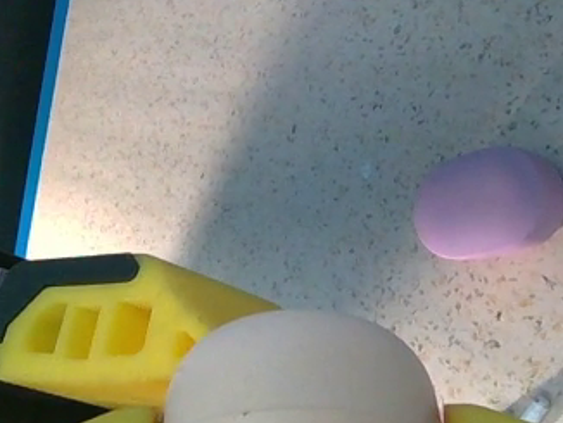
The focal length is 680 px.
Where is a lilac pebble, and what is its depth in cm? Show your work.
Position in the image: (494, 201)
Opposite edges: (417, 227), (561, 179)
Size in the image = sqrt((561 - 417)**2 + (227 - 179)**2) = 152 px
Real size ~ 5.9 cm
Distance from the camera = focal length * real size / size in the image = 680 * 5.9 / 152 = 26.4 cm
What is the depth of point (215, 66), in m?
0.458
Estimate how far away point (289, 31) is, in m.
0.399
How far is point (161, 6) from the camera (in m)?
0.527
